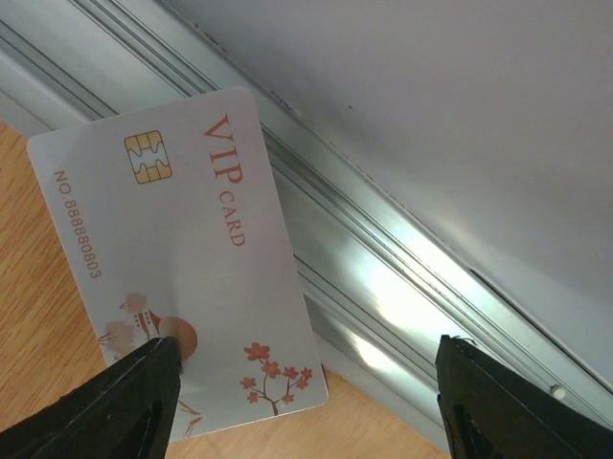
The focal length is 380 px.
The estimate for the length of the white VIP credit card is 84 mm.
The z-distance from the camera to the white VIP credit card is 90 mm.
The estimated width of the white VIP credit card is 53 mm.
